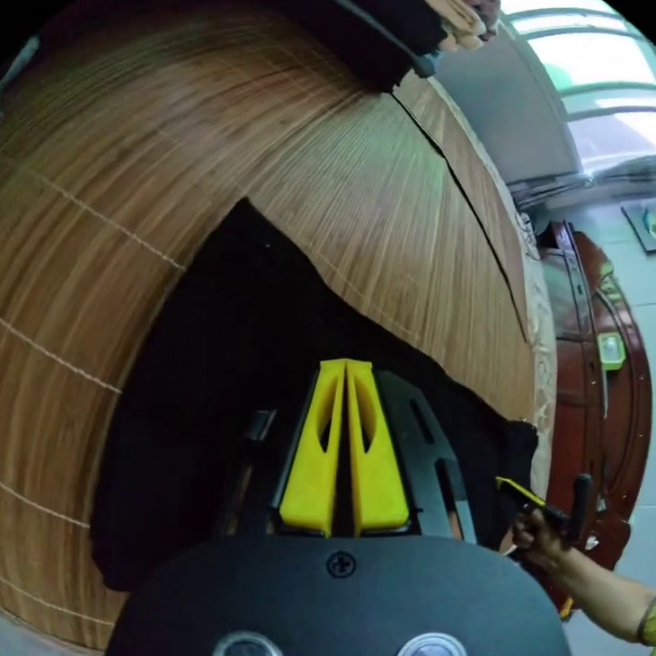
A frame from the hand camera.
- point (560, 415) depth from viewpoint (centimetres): 84.7
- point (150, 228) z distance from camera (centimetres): 11.7
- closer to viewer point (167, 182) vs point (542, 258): point (167, 182)
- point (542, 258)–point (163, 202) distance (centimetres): 203.0
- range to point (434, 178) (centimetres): 39.0
